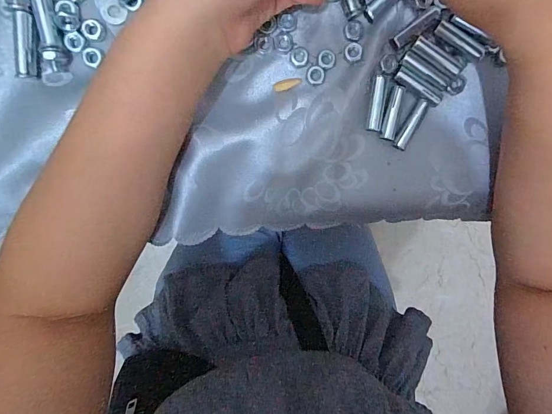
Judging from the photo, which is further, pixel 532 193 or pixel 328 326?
pixel 328 326

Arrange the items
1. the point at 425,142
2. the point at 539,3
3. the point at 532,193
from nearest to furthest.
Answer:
the point at 539,3 < the point at 532,193 < the point at 425,142

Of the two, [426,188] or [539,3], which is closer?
[539,3]

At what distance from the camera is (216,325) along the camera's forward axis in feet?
1.403

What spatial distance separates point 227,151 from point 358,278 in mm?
278

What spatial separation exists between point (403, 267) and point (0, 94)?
1.025 metres

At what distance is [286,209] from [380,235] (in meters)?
0.812

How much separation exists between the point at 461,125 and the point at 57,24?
29.5 cm

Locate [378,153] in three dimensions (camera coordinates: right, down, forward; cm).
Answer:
(7.9, -4.1, 26.6)

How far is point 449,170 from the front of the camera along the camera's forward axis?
0.890 ft

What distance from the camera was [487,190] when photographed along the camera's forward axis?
0.273m

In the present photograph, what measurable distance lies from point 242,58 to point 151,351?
13.87 inches

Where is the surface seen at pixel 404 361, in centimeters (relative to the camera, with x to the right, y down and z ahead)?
(16.1, 19.3, 43.4)

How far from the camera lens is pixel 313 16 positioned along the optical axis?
25.3 centimetres

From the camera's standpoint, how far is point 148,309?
1.571 ft

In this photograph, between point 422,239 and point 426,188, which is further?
point 422,239

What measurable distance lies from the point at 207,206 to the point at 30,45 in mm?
155

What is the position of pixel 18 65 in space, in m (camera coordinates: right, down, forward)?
(-0.169, -0.093, 0.244)

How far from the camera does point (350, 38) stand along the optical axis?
0.833ft

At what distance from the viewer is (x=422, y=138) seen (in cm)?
26.4

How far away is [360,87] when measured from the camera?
0.257m

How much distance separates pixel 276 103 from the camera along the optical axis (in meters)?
0.256

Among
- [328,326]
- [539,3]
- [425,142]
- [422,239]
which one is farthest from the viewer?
[422,239]
